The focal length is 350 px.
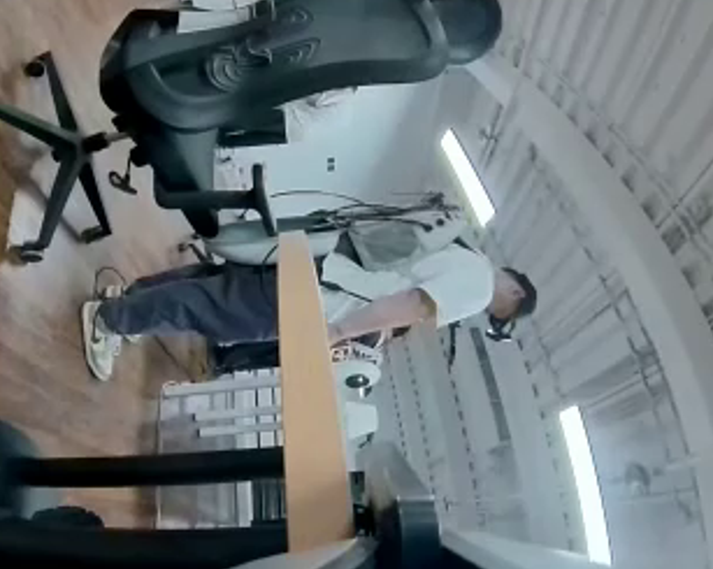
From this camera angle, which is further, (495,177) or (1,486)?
(495,177)

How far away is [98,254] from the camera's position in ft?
3.85

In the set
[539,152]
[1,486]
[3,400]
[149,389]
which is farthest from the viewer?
[539,152]

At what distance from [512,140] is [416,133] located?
53.21 inches

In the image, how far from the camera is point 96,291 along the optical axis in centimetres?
111.3

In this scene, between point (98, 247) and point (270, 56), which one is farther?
point (98, 247)

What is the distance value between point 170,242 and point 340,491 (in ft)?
7.24

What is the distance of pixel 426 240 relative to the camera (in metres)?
1.17

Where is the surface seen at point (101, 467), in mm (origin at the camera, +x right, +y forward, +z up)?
(-595, 604, -414)

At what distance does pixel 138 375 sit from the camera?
130.1cm

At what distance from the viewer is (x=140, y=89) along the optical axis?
64.7 cm

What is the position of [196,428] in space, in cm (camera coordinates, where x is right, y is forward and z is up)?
(-82.5, 158.4, -73.6)

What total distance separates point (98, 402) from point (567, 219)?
3.54 m

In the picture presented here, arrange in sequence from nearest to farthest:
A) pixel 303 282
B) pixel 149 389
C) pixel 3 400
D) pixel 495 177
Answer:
pixel 303 282 < pixel 3 400 < pixel 149 389 < pixel 495 177

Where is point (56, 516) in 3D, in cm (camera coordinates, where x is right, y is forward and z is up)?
(-52.2, 38.2, -39.2)

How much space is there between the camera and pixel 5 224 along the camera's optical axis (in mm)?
689

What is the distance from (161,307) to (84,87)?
1.11 metres

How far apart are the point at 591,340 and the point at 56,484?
3455 mm

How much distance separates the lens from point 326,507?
0.12 meters

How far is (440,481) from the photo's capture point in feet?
14.26

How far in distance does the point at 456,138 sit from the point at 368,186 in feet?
5.38

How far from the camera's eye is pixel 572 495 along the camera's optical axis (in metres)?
2.68

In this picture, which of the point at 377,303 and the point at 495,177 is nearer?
the point at 377,303
